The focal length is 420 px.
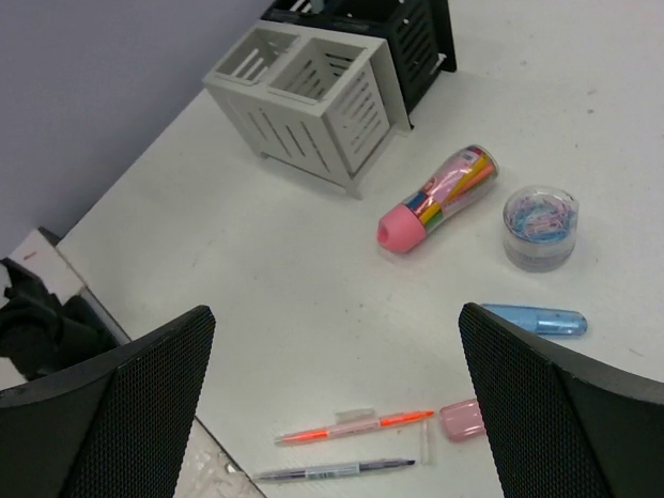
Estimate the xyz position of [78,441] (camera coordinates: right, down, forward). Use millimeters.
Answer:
(-45, 34, 74)

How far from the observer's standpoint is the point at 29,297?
407 mm

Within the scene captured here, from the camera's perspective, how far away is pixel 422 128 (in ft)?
1.65

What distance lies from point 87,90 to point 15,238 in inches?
10.06

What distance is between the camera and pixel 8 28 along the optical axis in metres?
0.55

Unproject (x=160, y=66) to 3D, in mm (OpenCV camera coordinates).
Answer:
(-284, -303, 704)

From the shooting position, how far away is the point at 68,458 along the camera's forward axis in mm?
71

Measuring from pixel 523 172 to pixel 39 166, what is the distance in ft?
2.20

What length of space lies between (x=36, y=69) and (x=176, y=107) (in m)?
0.21

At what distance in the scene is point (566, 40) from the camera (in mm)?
490

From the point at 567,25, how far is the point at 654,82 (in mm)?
137

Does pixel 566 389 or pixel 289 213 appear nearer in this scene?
pixel 566 389

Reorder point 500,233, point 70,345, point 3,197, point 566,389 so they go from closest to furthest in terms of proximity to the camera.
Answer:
point 566,389 < point 500,233 < point 70,345 < point 3,197

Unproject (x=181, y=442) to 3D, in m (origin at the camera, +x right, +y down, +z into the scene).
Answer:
(-0.043, 0.056, 0.119)

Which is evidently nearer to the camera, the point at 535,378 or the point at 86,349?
the point at 535,378

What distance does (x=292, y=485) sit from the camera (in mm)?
356

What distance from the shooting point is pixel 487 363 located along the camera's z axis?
0.12 metres

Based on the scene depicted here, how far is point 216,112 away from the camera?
2.205ft

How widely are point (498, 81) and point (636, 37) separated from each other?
0.15 meters

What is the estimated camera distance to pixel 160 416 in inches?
4.18

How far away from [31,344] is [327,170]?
343 mm

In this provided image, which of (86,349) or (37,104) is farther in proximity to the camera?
(37,104)

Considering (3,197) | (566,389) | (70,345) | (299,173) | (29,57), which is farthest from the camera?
(3,197)
